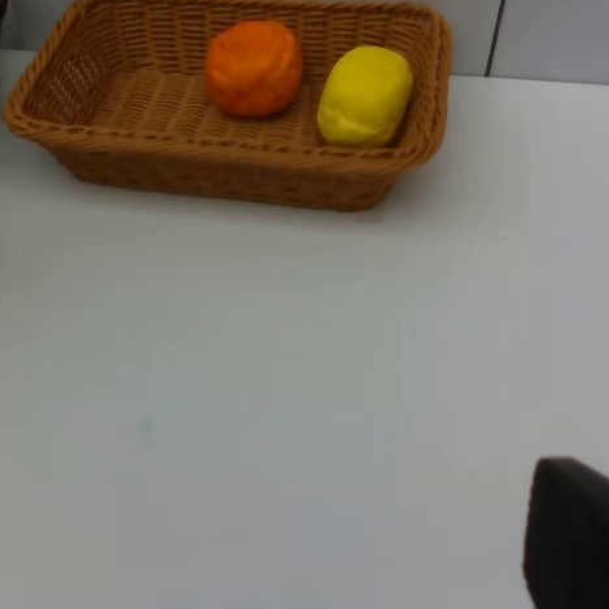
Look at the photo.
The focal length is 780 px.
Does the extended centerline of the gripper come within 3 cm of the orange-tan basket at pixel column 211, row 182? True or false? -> false
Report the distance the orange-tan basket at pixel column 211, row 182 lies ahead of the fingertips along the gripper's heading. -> Roughly 43.6 cm ahead of the tips.
